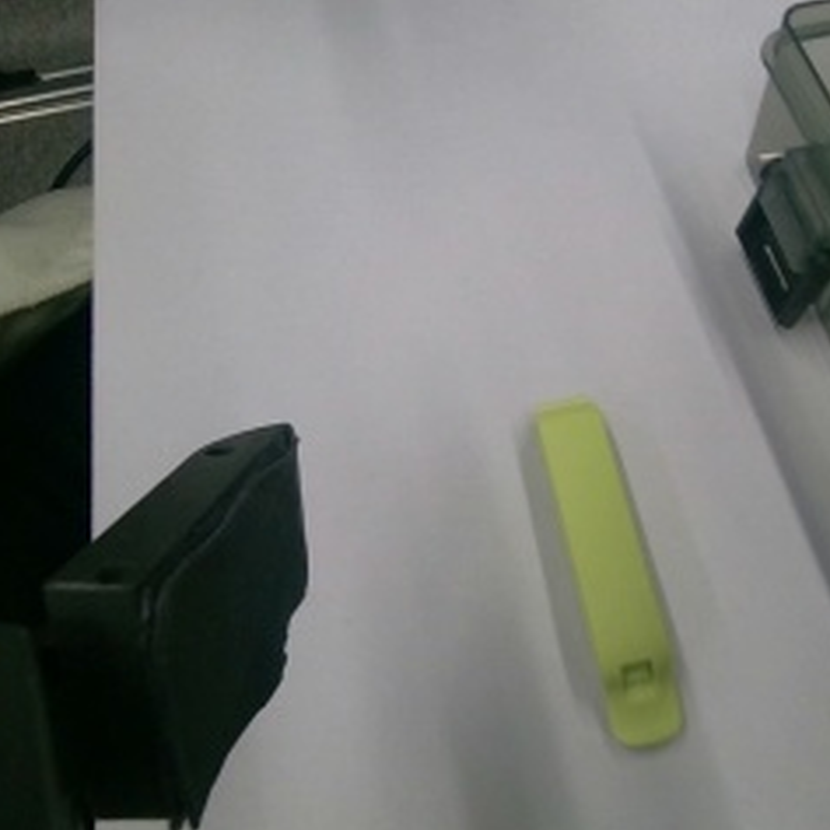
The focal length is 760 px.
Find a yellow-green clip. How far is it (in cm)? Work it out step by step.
Location: (618, 600)
Edges: (567, 399), (656, 745)
Span in the image = √((656 − 567)² + (745 − 399)²) = 357 px
Physical span ≈ 6.7 cm
Distance from the camera = focal length × physical span / span in the image = 760 × 6.7 / 357 = 14.3 cm
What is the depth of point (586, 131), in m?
0.20
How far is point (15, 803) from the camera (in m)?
0.05
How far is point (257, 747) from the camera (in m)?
0.14
